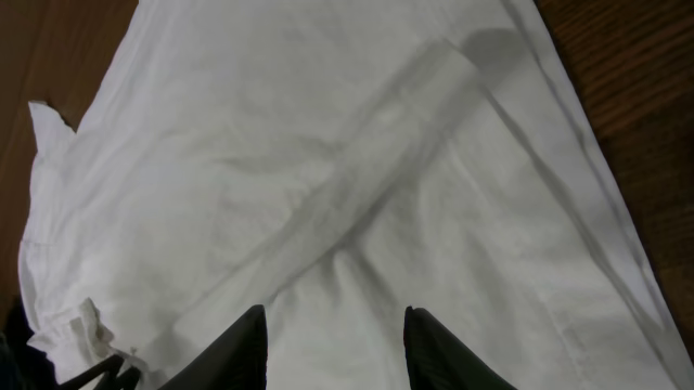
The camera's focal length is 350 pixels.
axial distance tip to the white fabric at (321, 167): 4.3 in
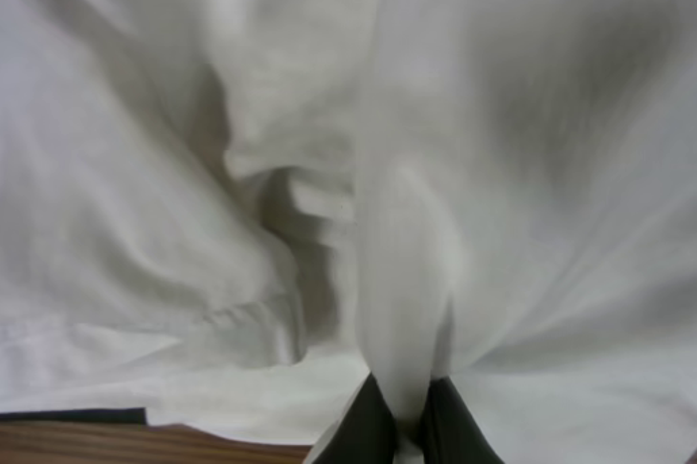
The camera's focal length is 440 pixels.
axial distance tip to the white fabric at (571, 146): 1.9 in
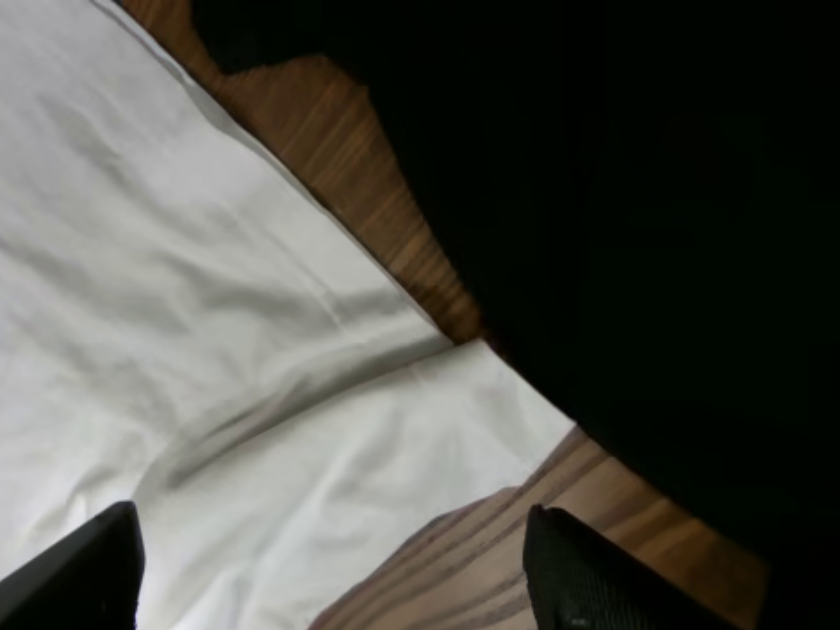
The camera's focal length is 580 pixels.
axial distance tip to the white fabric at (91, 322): 6.4 in
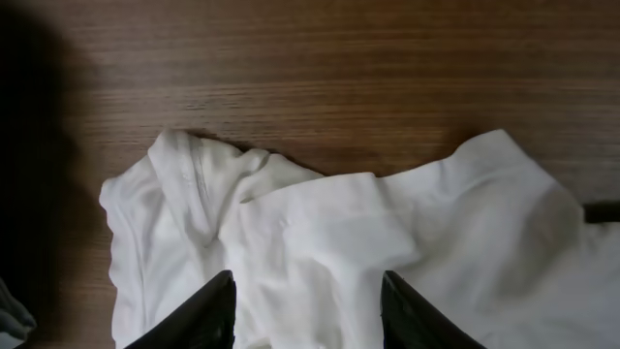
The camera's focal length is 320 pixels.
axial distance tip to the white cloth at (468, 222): 3.0 in
